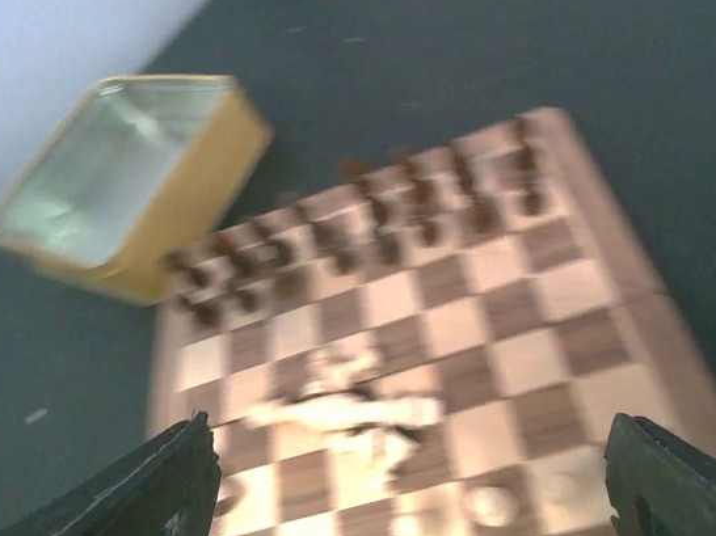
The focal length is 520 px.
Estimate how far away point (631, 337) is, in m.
0.23
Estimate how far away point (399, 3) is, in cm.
48.4
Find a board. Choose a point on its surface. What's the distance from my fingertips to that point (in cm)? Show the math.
Where the fingertips would meet: at (410, 447), depth ≈ 9.6 cm
Board: at (542, 325), depth ≈ 25.1 cm
Forward = object depth - fingertip depth = 25.1 - 9.6 = 15.5 cm
Right of the fingertips ≈ 6.9 cm
Down from the fingertips ≈ -0.6 cm
Total distance = sqrt(forward^2 + right^2 + down^2) = sqrt(15.5^2 + 6.9^2 + (-0.6)^2) = 17.0 cm
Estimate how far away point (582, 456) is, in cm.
21.6
